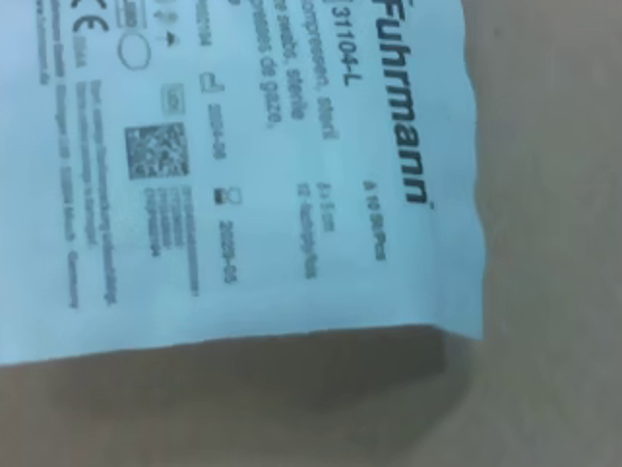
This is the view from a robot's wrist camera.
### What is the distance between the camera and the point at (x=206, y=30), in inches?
approx. 7.0 in

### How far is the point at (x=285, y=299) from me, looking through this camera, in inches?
approx. 6.5 in

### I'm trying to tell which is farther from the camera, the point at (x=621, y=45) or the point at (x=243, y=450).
the point at (x=621, y=45)

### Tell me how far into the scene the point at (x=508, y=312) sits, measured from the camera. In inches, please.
approx. 7.7 in

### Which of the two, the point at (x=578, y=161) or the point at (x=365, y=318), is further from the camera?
the point at (x=578, y=161)

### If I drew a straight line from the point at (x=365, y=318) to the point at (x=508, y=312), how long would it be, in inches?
approx. 1.5 in

